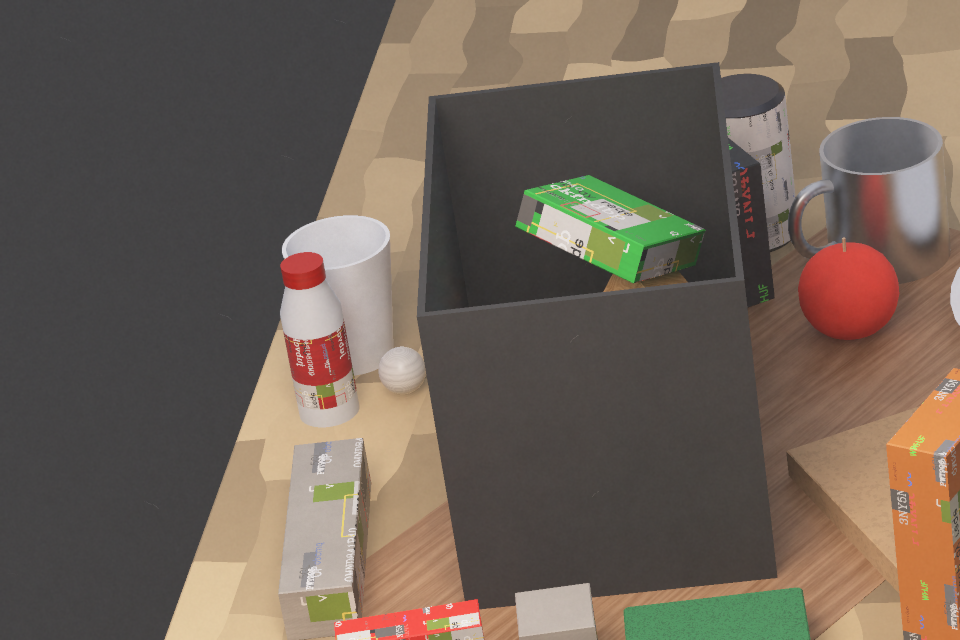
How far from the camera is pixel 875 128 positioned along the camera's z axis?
96.73 inches

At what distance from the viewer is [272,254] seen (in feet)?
13.06

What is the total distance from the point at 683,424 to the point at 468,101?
0.33 m

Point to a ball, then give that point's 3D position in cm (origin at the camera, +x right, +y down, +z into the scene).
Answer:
(402, 370), at (-5.5, 3.6, 236.6)

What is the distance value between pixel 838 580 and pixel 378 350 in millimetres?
446

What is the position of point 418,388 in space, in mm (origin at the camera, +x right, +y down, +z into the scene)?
(-44, 49, 2392)

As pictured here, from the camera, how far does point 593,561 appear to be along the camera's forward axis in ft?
6.97

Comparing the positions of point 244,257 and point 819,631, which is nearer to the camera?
point 819,631

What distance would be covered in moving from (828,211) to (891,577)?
408 mm

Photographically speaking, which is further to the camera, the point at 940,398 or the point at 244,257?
the point at 244,257

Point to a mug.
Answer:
[882, 194]

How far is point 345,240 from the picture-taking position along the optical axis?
243.3 centimetres

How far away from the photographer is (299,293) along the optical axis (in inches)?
91.25

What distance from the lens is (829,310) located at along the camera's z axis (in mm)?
2334

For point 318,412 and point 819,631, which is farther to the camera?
point 318,412

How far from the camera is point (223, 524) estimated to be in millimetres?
2273

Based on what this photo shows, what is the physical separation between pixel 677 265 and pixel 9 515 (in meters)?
1.52

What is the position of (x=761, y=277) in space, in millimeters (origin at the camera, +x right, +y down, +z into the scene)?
(203, -31, 2418)

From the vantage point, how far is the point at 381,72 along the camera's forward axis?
284.8 centimetres
